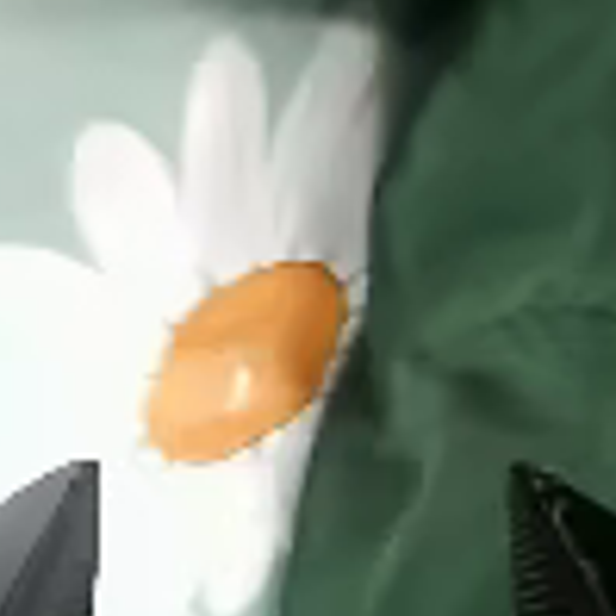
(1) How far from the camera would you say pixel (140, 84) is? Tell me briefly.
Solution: I'd say 7.6 inches.
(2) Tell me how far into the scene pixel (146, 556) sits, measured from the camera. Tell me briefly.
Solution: Pixel (146, 556) sits about 9.8 inches away.
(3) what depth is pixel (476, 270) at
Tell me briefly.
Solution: It's roughly 10.1 inches from the lens.
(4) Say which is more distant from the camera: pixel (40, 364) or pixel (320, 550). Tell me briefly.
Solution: Farther: pixel (320, 550)
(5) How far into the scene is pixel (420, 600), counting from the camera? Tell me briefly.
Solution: Looks like 12.5 inches.
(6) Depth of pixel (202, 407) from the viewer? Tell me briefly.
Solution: 9.3 inches, roughly.
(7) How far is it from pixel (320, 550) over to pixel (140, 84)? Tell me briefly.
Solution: It's about 4.6 inches.
